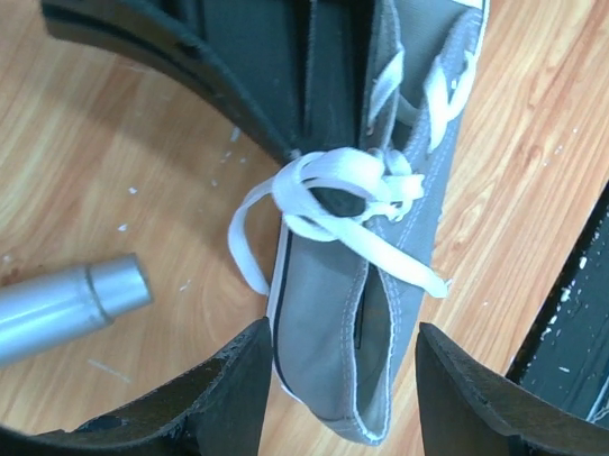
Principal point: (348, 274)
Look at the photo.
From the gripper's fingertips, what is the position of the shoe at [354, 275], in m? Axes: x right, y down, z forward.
[0.004, -0.017, 0.042]
